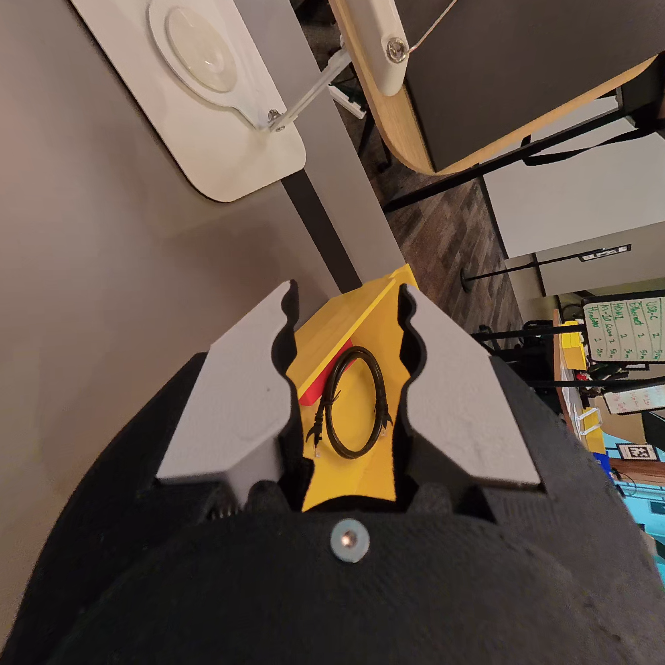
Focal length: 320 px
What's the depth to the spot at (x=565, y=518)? around 0.056 m
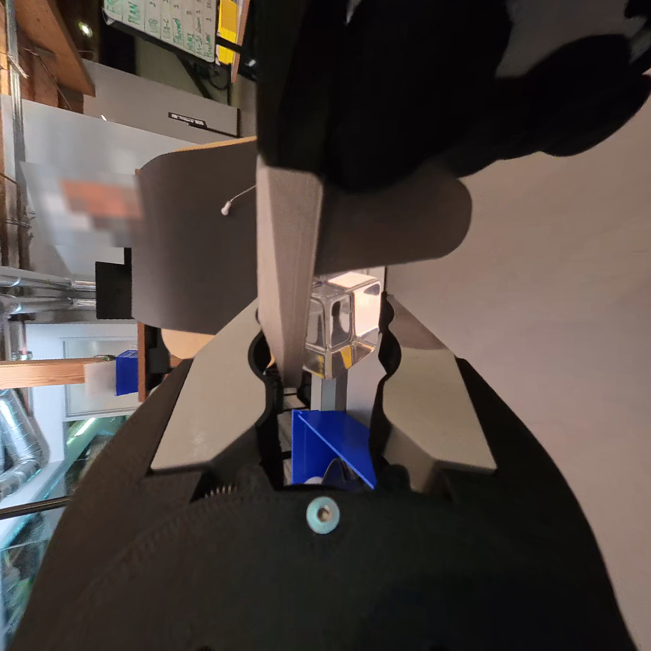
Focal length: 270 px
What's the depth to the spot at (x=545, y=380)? around 0.228 m
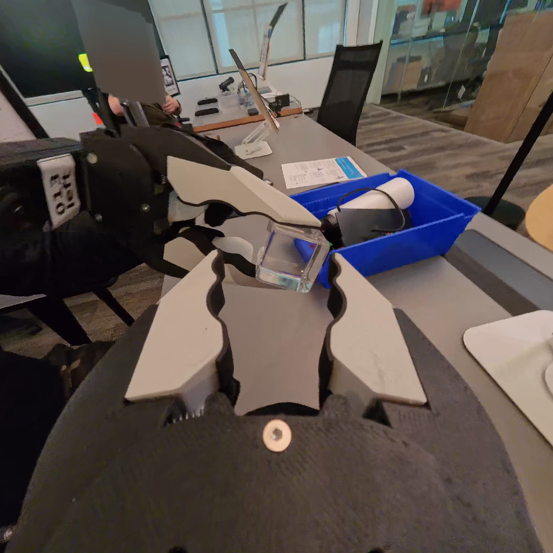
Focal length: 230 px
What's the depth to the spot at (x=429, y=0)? around 3.483 m
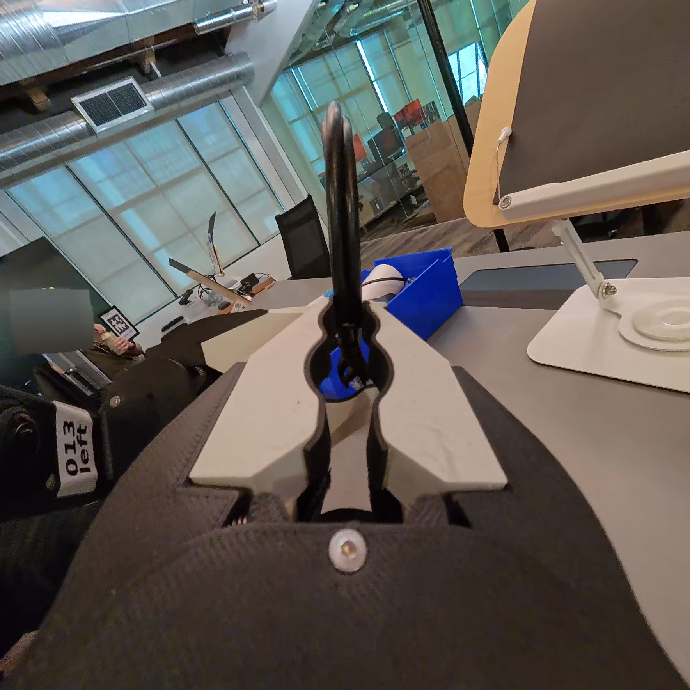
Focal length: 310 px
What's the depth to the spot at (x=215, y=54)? around 4.137 m
